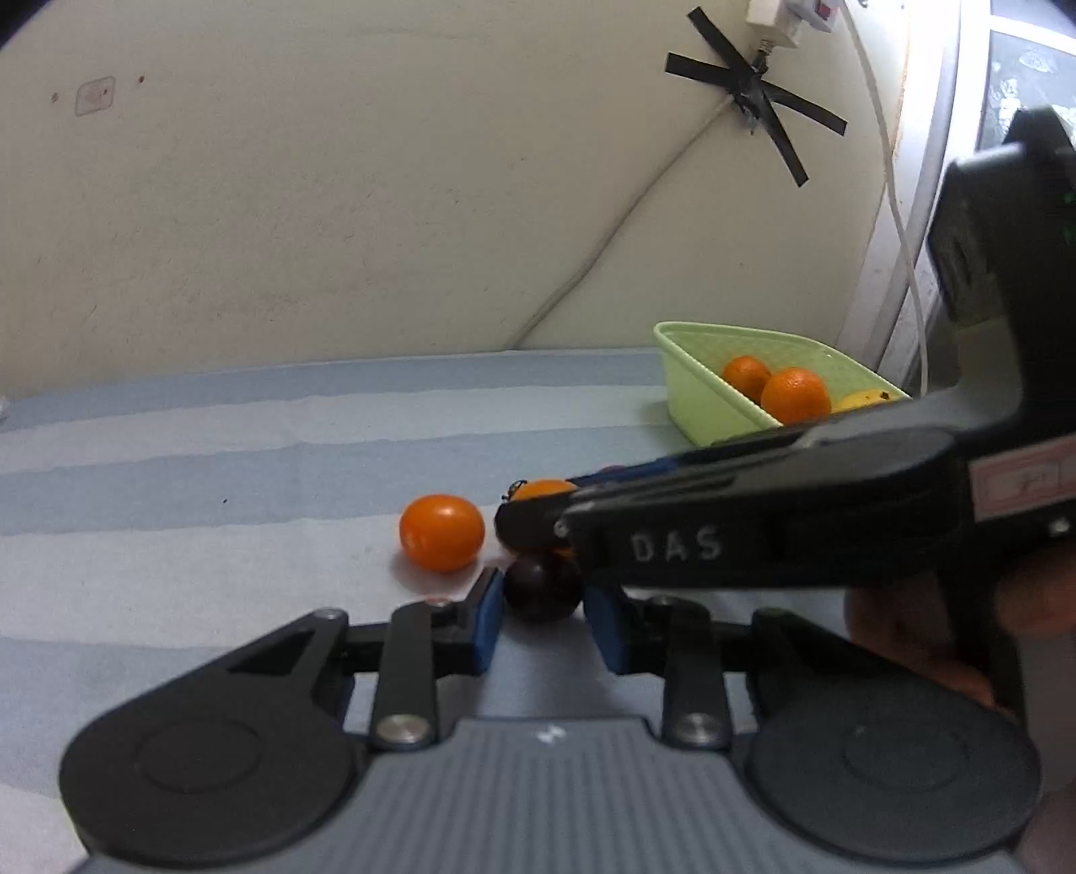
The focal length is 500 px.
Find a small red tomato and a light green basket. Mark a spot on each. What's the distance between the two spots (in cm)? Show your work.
Small red tomato: at (442, 529), depth ≈ 16.8 cm
Light green basket: at (707, 408), depth ≈ 25.8 cm
Difference across the image ≈ 13.2 cm
Depth difference = 25.8 - 16.8 = 9.0 cm
Distance = sqrt(difference across the image^2 + depth difference^2) = sqrt(13.2^2 + 9.0^2) = 16.0 cm
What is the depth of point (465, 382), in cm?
32.6
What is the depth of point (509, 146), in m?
0.305
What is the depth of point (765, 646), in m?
0.085
